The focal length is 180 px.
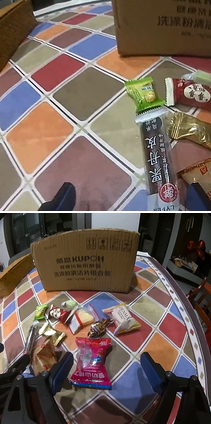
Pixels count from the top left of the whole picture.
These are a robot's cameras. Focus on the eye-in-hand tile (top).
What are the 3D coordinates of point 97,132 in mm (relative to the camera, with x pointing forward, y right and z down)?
(168, -8, 25)

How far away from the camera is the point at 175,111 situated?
0.17 metres

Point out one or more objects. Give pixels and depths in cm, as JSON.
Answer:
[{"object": "long brown fruit-leather bar", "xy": [160, 164], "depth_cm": 11.8}]

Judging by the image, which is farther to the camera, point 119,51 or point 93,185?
point 119,51

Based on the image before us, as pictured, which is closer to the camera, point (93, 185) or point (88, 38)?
point (93, 185)

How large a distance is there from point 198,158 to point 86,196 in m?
0.10

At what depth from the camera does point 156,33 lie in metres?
0.21

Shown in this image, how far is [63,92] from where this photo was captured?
217mm

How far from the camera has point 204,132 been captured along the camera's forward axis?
13.8 centimetres

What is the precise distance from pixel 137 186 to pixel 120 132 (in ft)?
0.17

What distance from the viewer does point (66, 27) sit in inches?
14.75

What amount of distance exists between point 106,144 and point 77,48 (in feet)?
0.64

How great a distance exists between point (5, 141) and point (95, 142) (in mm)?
114

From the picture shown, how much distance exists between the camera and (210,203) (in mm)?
71

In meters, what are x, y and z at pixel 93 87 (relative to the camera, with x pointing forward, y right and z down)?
(0.211, -0.015, -0.021)

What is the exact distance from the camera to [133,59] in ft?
0.78

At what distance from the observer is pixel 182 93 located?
0.16 metres

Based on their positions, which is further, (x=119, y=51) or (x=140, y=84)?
(x=119, y=51)
